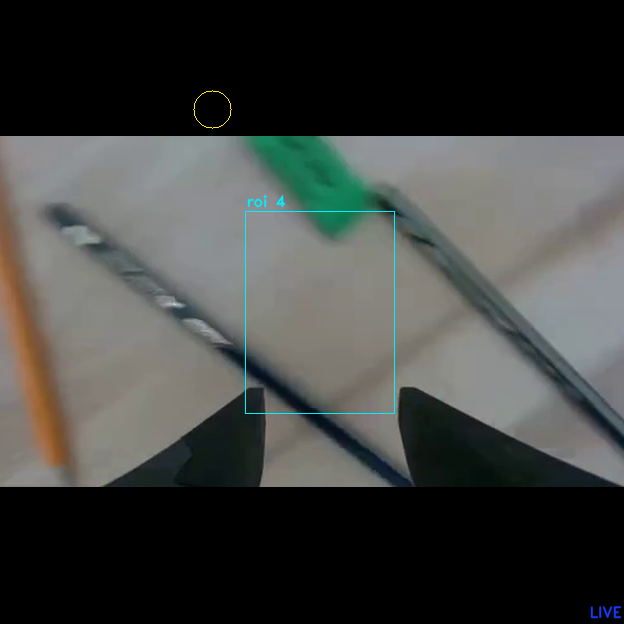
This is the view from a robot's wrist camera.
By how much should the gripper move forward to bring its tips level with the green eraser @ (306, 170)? 4.4cm.
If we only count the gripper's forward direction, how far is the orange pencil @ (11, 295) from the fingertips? 3.5cm.
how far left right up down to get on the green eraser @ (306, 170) Left by 0.7cm / up by 6.1cm.
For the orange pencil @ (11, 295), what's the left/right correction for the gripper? Left by 10.6cm.
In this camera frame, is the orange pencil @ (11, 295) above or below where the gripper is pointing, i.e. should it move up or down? Up.
